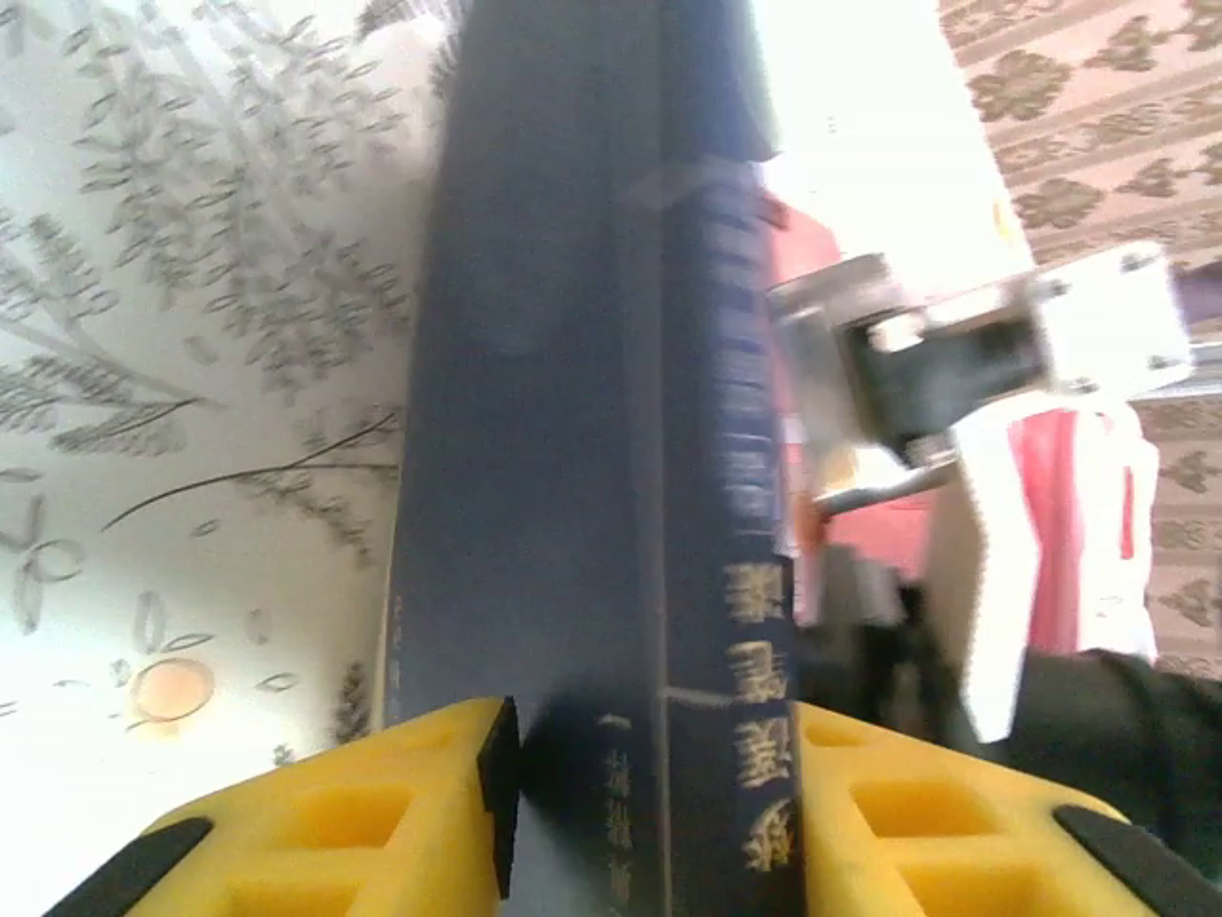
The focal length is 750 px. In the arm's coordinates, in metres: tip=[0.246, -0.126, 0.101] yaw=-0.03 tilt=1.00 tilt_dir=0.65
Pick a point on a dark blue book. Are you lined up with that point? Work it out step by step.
Dark blue book: pixel (556, 383)
Going straight down, the gripper lands at: (292, 662)
Gap right in the image: about -0.008 m (measured parallel to the ground, though from here the point appears right of the landing spot)
Gap up in the image: about 0.045 m
Image right, in the arm's axes = (cos(yaw), sin(yaw)) = (cos(-0.03), sin(-0.03)) = (1.000, -0.030)
Image up, in the arm's axes = (-sin(yaw), cos(yaw)) = (0.030, 1.000)
Move = gap right * image right + gap up * image up = -0.008 * (1.000, -0.030) + 0.045 * (0.030, 1.000) = (-0.007, 0.045) m
Target = tip + move = (0.246, -0.126) + (-0.007, 0.045) = (0.239, -0.081) m
Distance to move = sqrt((-0.007)^2 + 0.045^2) = 0.046 m
Lined up (within 0.02 m)? 0.046 >= 0.02, so no
